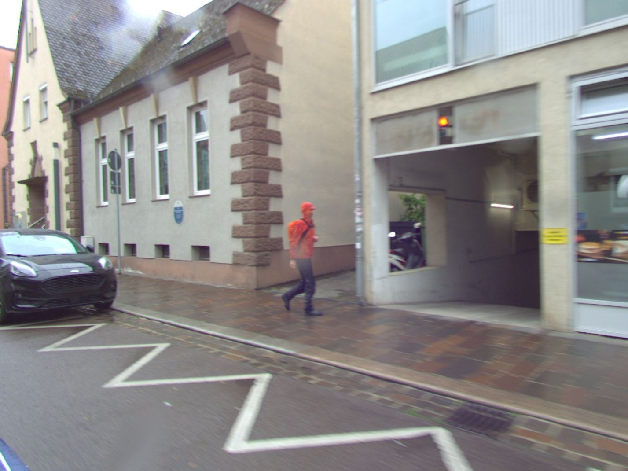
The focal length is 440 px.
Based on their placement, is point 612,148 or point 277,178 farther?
point 277,178

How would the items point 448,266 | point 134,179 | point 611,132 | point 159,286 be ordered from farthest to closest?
point 134,179
point 159,286
point 448,266
point 611,132

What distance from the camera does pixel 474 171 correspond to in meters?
10.4

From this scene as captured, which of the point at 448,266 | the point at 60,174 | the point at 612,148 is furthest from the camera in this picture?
the point at 60,174

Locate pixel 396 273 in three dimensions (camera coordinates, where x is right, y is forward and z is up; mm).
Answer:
(1541, 8073, -680)

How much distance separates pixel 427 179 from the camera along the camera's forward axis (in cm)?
881

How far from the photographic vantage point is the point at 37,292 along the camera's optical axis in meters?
7.32

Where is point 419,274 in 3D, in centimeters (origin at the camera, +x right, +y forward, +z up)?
(209, 856, -74)

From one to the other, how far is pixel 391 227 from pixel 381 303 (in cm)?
628

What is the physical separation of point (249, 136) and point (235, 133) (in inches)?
22.0

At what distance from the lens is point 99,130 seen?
15.4 metres

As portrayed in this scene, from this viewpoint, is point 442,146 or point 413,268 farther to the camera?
point 413,268

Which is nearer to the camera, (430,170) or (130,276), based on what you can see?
(430,170)

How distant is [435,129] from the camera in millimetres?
6667

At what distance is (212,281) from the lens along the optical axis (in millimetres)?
11068

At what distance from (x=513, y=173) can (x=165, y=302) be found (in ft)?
34.8

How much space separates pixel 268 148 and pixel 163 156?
474cm

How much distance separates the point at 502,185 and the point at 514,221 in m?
1.28

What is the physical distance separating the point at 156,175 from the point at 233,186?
3.96 meters

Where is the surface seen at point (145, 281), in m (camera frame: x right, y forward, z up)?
(-4.91, 13.28, -1.29)

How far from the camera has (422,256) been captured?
367 inches

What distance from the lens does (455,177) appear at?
31.8ft

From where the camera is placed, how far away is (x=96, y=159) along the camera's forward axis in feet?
52.0
